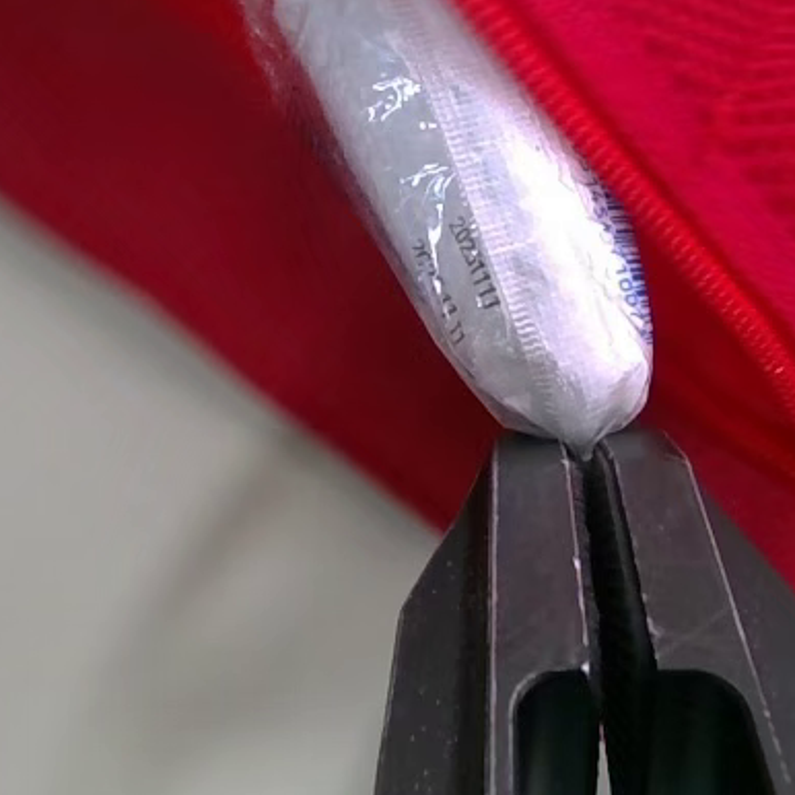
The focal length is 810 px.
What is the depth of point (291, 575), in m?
0.101
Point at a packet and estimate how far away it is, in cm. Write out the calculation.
Position in the image: (458, 209)
Endpoints: (360, 208), (527, 97)
Apparent size = sqrt((527 - 360)^2 + (208 - 97)^2) = 201 px
Actual size: about 2.1 cm
Distance from the camera = focal length * actual size / apparent size = 810 * 2.1 / 201 = 8.5 cm
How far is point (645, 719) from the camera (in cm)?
6.1
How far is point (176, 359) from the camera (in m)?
0.101
